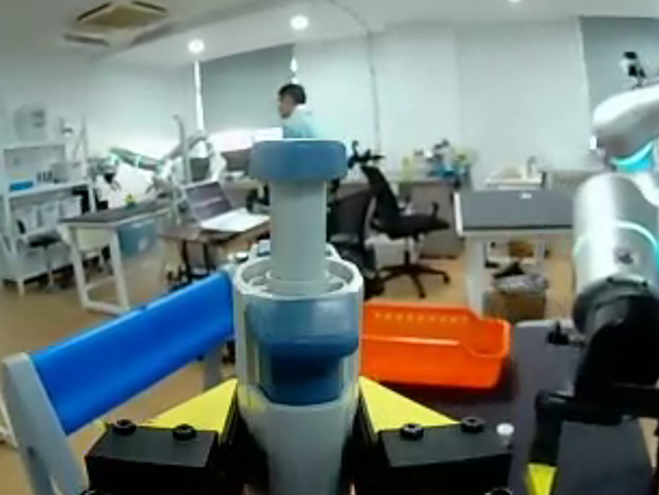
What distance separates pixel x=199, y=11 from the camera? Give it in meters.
It's 4.085 m away.

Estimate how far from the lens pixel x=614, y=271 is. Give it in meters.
Looks like 0.347 m.

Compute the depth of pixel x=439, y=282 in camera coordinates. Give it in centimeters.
Somewhere near 360.1 cm.

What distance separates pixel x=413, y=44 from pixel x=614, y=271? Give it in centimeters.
About 528.8 cm.

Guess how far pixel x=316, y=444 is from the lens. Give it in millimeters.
It's roughly 95 mm from the lens.

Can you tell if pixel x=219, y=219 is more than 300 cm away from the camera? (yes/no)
no

